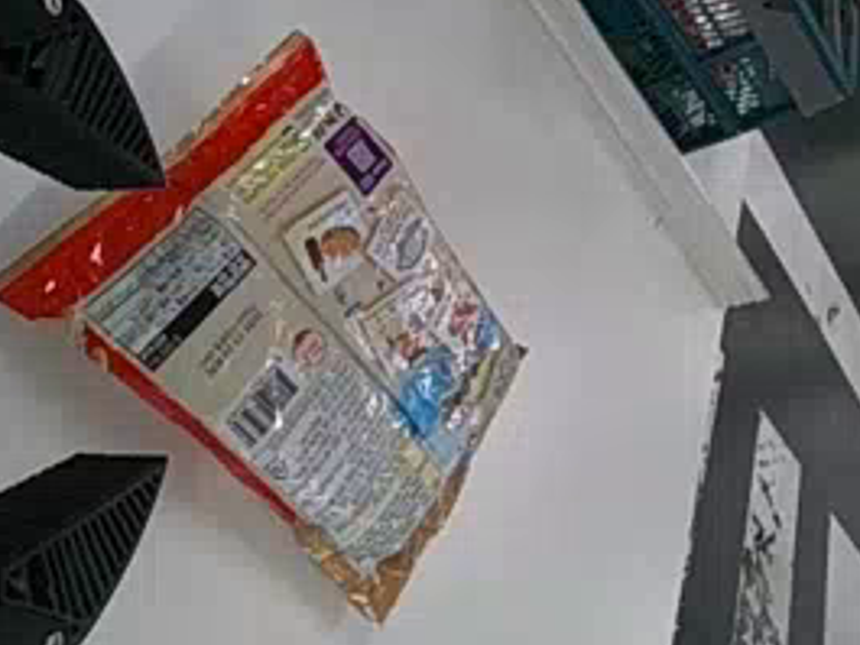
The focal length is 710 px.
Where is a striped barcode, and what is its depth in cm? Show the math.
Pixel: (258, 416)
Edge pixels: (240, 439), (291, 376)
Span in pixels = sqrt((291 - 240)^2 + (439 - 376)^2) = 81 px
Actual span: about 3.2 cm
Distance from the camera = focal length * actual span / span in pixels = 710 * 3.2 / 81 = 28.0 cm
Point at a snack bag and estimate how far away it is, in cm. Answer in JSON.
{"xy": [264, 293], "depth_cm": 28.4}
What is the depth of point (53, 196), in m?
0.28
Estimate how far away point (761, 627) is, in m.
2.33
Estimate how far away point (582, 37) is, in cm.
55.2
